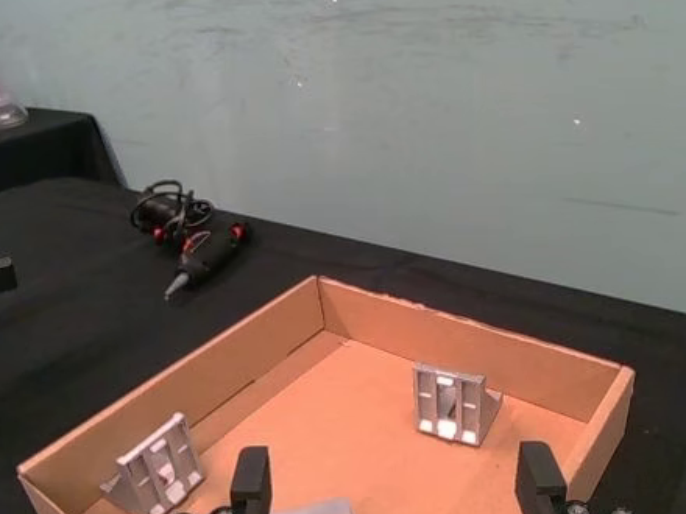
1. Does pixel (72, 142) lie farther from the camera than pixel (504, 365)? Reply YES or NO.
YES
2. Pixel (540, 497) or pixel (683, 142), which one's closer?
pixel (540, 497)
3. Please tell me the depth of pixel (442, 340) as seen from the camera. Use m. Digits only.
0.36
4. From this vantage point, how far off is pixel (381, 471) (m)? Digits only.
0.30
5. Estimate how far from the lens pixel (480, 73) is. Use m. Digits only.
0.70
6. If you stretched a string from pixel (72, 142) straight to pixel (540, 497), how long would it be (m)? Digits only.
1.30
